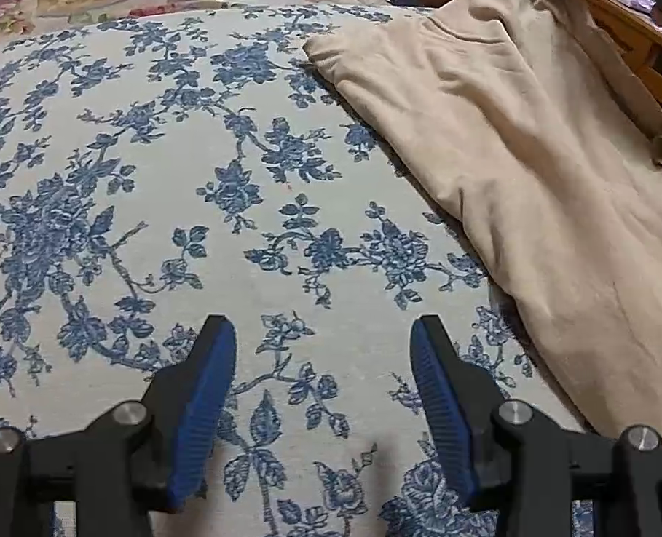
distance the spot at pixel (77, 6) and the spot at pixel (108, 370)
[millimeters]
Answer:
1253mm
Which is nearest the camera out of the spot at pixel (649, 57) and the spot at pixel (108, 370)?
Answer:
the spot at pixel (108, 370)
What distance is there between the spot at pixel (67, 164) and the spot at pixel (226, 241)? [millimeters]
Answer:
104mm
